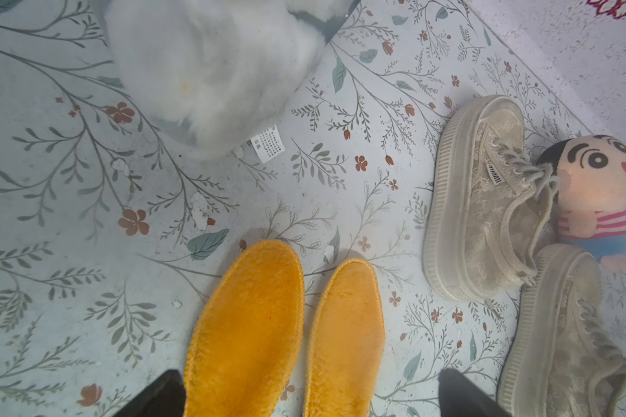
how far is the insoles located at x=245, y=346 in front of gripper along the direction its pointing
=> ~7.1 cm.
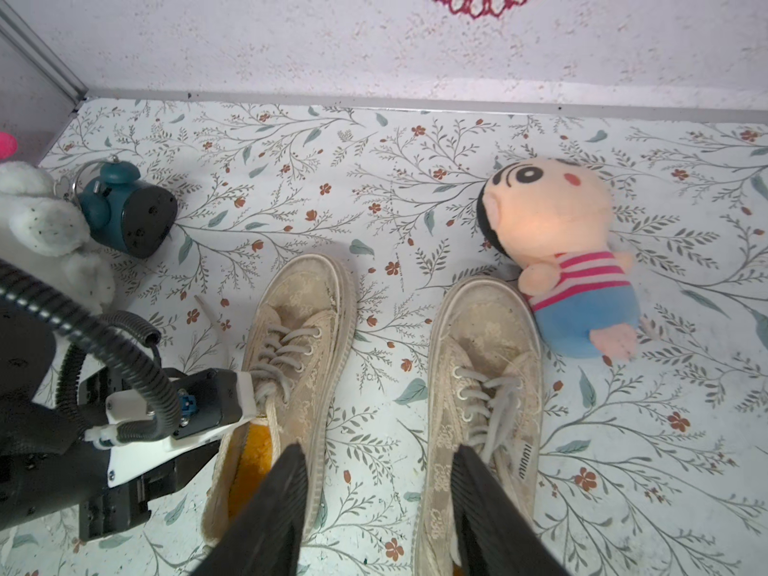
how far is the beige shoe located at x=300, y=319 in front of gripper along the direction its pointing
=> ~18.8 cm.
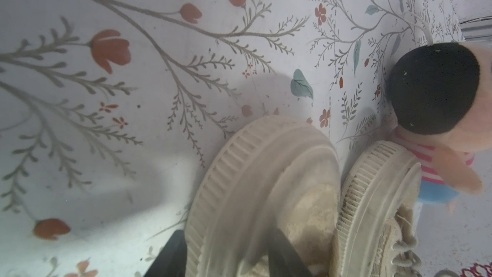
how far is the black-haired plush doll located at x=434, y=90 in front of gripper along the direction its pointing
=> ~11.9 cm.
